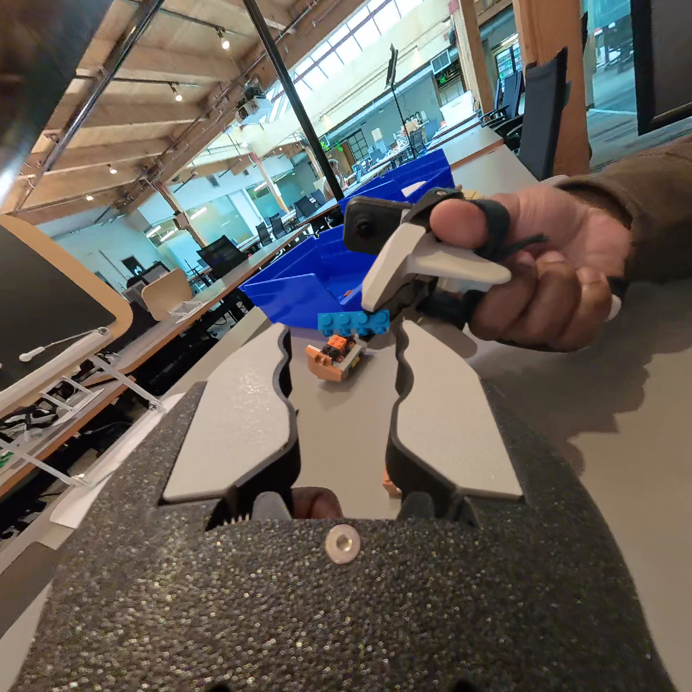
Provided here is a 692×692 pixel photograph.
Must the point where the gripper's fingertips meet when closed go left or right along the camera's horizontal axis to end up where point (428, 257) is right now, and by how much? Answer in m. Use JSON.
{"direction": "right", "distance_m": 0.040}

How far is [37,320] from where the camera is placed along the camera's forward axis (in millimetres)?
411

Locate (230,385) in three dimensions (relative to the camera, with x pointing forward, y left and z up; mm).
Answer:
(90, 36, -12)

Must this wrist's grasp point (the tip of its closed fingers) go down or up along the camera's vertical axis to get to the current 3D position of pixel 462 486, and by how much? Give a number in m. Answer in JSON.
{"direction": "down", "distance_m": 0.040}

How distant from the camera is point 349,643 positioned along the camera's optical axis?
0.130ft

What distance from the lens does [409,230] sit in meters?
0.14

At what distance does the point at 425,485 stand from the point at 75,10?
10.616 ft

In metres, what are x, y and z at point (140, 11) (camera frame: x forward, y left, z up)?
(2.838, 2.006, 3.271)

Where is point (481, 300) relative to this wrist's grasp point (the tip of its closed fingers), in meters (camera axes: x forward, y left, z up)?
(0.028, -0.081, 0.018)

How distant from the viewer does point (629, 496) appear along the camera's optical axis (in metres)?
0.14

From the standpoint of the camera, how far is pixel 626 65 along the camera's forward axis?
356.0 centimetres

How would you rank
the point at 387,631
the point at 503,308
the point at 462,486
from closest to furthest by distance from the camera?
the point at 387,631
the point at 462,486
the point at 503,308

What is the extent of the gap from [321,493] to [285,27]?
6732 millimetres

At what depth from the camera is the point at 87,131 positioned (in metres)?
4.18

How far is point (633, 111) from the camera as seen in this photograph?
3.35 m

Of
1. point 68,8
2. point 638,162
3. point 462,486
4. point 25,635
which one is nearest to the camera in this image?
point 462,486

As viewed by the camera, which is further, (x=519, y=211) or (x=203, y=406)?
(x=519, y=211)

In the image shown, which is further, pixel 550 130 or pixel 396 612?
pixel 550 130

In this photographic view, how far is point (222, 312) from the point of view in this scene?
2.11 metres

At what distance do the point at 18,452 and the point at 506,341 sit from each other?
0.57 m

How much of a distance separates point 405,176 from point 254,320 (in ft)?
2.25

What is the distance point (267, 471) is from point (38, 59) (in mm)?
3558

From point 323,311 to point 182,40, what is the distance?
551.6 cm

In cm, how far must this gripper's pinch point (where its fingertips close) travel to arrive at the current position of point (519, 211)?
12.7

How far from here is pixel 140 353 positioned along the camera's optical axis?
65.41 inches

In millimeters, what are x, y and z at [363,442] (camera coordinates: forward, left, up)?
(243, -15, -81)

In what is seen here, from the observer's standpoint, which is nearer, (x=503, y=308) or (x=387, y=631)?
(x=387, y=631)
